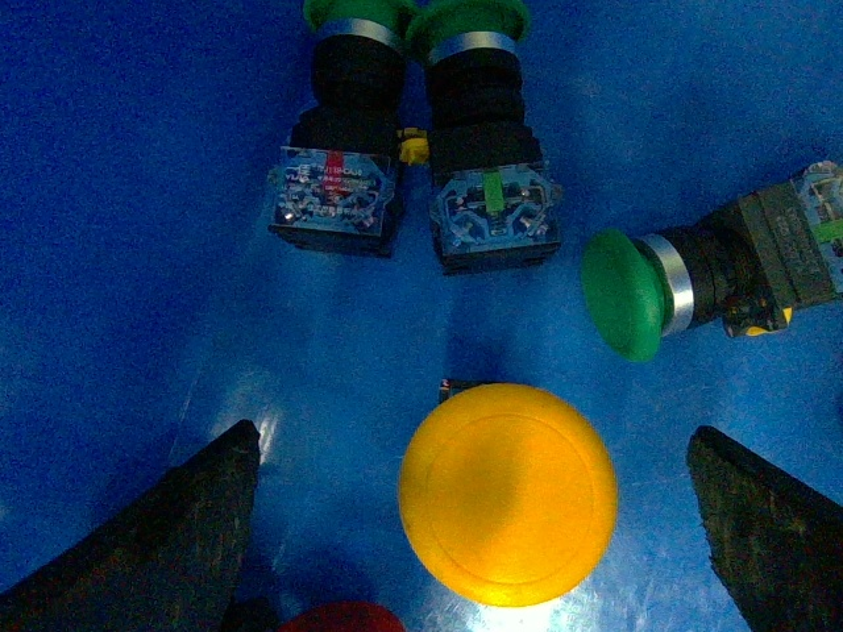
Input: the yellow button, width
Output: about 0.037 meters
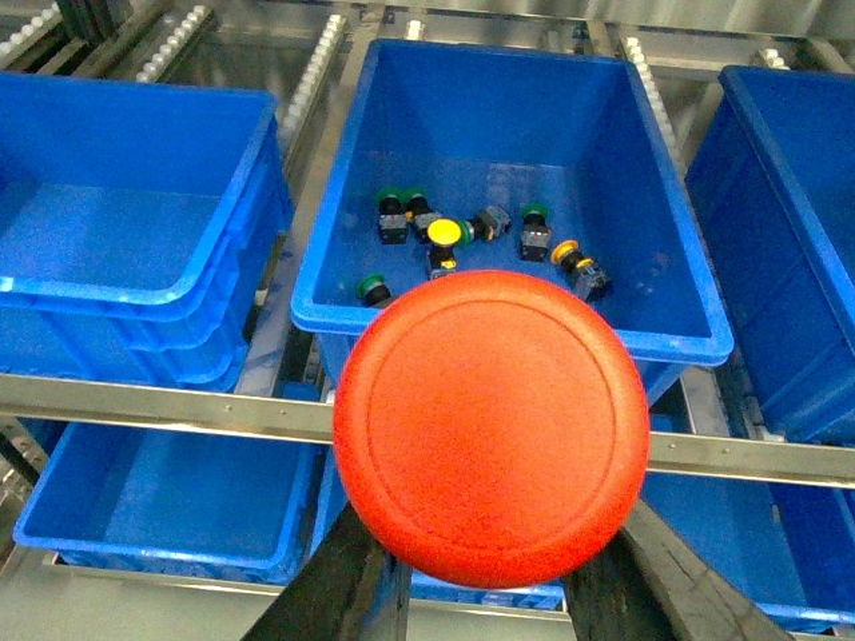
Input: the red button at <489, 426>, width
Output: about 0.039 meters
